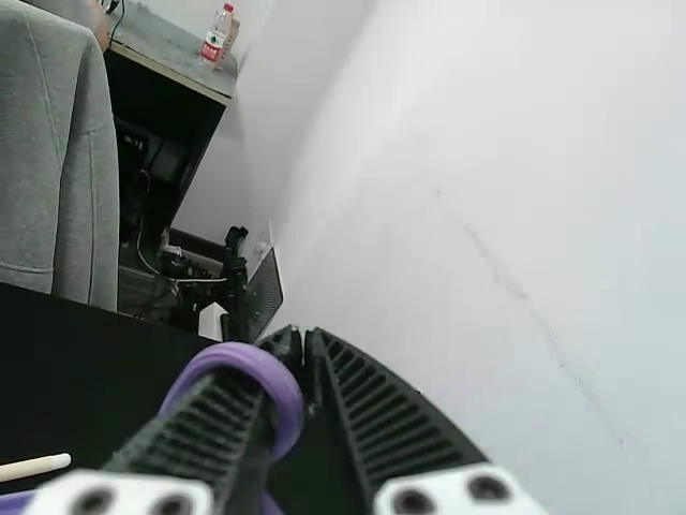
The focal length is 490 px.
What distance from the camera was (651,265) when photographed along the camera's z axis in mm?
538

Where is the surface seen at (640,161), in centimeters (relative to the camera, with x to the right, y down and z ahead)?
(37.1, -11.0, 58.9)

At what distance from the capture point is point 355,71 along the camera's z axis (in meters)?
1.51

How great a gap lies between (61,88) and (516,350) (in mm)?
676

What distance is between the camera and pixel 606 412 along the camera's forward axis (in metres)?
0.53

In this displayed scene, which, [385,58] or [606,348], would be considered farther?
[385,58]

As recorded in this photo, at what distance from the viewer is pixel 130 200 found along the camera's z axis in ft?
6.31

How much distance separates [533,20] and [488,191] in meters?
0.32

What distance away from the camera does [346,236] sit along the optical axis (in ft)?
3.90

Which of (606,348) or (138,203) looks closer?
(606,348)

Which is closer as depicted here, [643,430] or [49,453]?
[49,453]

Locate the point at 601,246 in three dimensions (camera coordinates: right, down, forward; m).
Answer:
(0.328, -0.007, 0.596)

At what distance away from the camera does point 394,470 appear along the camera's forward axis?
0.272ft

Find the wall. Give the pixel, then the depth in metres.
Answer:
[515, 160], 0.776 metres

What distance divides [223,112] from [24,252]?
114.8 centimetres

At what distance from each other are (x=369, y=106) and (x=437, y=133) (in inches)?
15.48

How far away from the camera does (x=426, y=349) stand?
806mm

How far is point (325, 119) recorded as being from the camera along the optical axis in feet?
5.24
